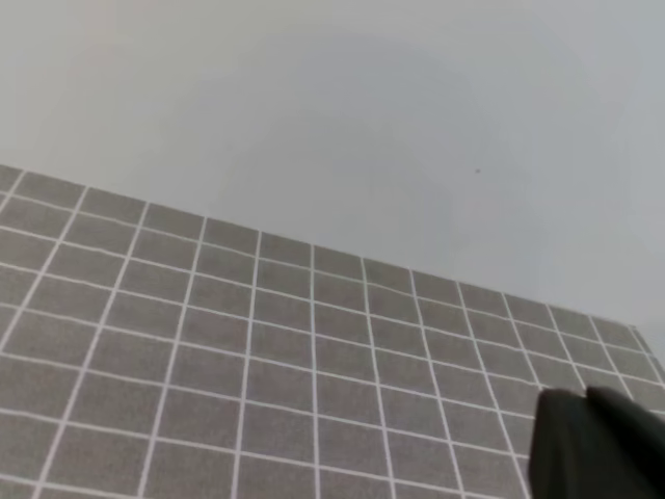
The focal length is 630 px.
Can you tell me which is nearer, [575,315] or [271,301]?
[271,301]

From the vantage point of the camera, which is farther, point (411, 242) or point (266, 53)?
point (411, 242)

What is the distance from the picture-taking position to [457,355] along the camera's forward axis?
54.2 cm

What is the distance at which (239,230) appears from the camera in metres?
0.570

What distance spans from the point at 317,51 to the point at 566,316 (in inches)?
15.25

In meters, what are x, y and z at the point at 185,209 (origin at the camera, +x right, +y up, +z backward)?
(-0.120, 0.052, -0.561)

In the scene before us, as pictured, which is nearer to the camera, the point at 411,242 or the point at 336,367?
the point at 336,367

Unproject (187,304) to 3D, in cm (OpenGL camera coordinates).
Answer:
(-9.9, -2.7, -47.1)

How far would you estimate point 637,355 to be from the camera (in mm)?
687

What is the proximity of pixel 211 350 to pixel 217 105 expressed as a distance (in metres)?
0.197

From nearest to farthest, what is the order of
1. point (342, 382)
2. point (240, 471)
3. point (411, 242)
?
point (240, 471) < point (342, 382) < point (411, 242)

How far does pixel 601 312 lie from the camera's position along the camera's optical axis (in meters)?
0.699

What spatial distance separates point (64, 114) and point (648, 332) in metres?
0.650

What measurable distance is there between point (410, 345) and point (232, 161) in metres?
0.216

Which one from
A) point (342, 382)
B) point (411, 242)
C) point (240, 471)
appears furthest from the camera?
point (411, 242)

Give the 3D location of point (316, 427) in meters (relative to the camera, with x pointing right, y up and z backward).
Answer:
(-0.003, -0.106, -0.420)

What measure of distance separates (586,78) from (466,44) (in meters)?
0.110

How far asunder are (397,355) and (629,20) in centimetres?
31.6

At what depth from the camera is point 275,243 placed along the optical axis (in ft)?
1.885

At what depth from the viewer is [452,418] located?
47.6 cm

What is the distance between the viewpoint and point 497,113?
20.78 inches

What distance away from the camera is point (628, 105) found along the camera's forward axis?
53.8 cm

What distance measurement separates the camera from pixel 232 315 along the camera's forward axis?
0.479 metres
